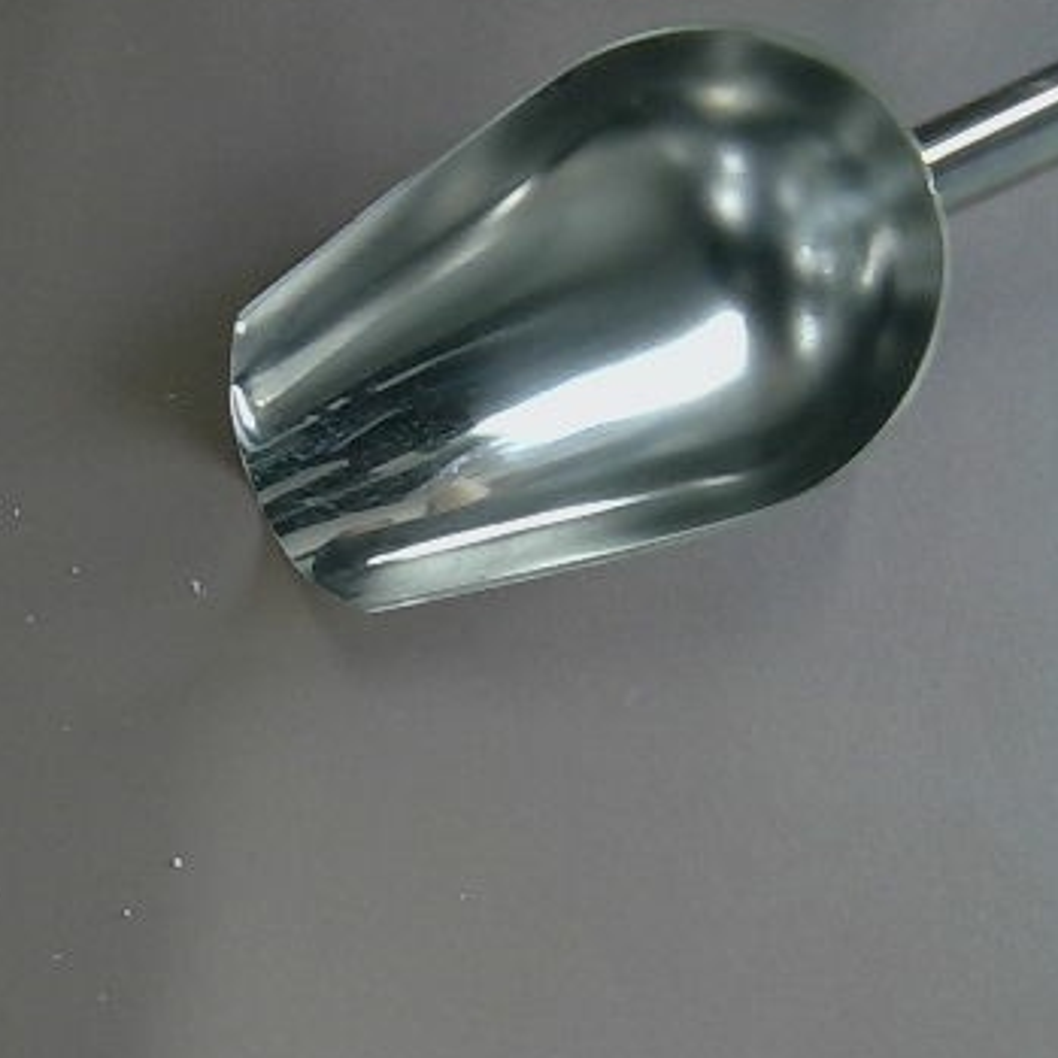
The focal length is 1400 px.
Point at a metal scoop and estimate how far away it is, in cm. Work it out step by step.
Position in the image: (595, 319)
Opposite edges: (730, 32), (863, 448)
Apparent size = √((863 - 730)² + (448 - 32)²) = 437 px
Physical size ≈ 8.5 cm
Distance = focal length × physical size / apparent size = 1400 × 8.5 / 437 = 27.2 cm
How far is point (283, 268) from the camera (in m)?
0.317
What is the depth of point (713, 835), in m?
0.319
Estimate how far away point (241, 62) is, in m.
0.317
